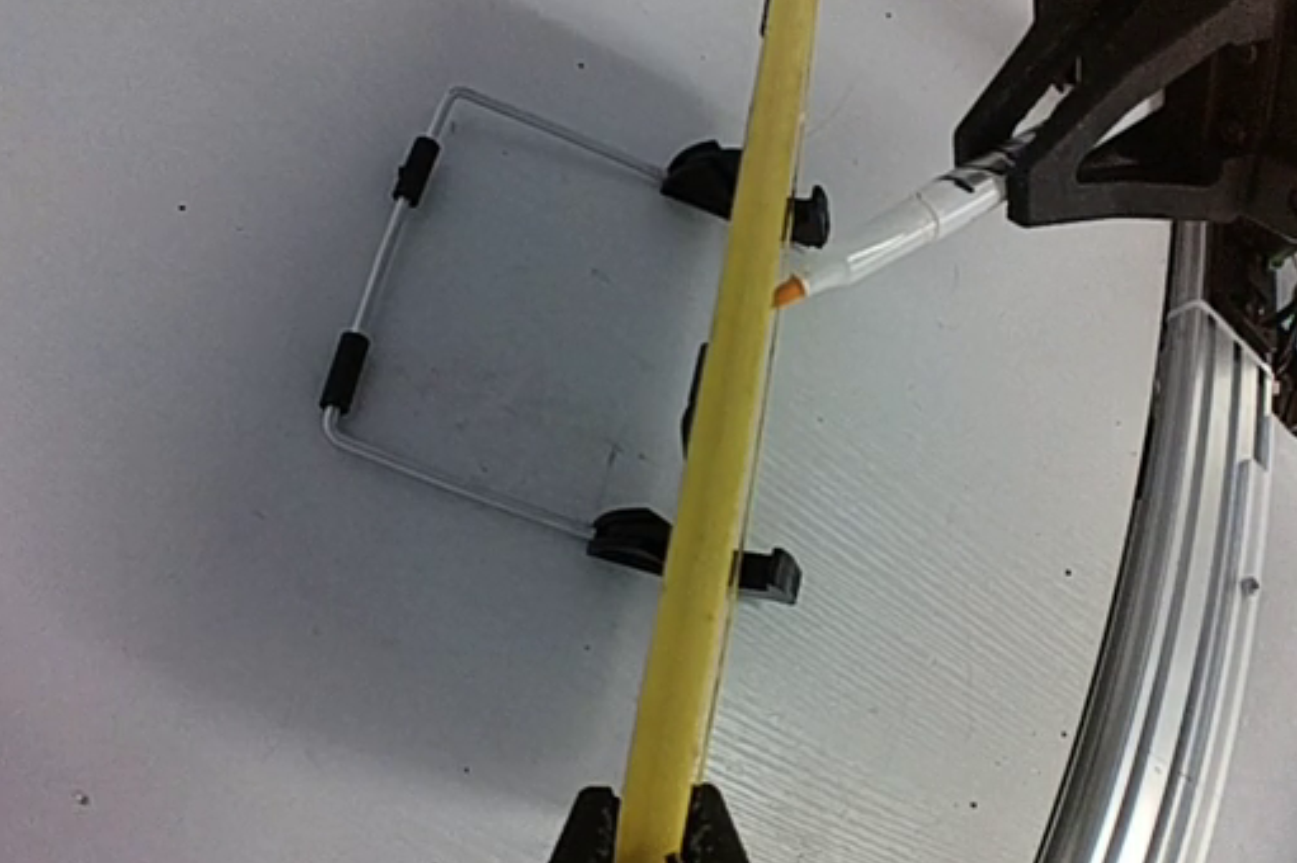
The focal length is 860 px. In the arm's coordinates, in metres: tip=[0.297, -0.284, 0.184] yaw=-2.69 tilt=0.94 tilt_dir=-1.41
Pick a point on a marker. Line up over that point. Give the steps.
Marker: pixel (963, 194)
Going straight down, the gripper lands at: (451, 771)
Gap right in the picture ~ 0.061 m
Gap up in the picture ~ 0.104 m
Picture right, in the arm's axes = (cos(yaw), sin(yaw)) = (cos(-2.69), sin(-2.69)) = (-0.900, -0.436)
Picture up, in the arm's axes = (-sin(yaw), cos(yaw)) = (0.436, -0.900)
Move = gap right * picture right + gap up * picture up = 0.061 * (-0.900, -0.436) + 0.104 * (0.436, -0.900) = (-0.010, -0.120) m
Target = tip + move = (0.297, -0.284) + (-0.010, -0.120) = (0.287, -0.404) m
Distance to move = sqrt((-0.010)**2 + (-0.120)**2) = 0.120 m
Already lined up (within 0.02 m)? 0.120 >= 0.02, so no
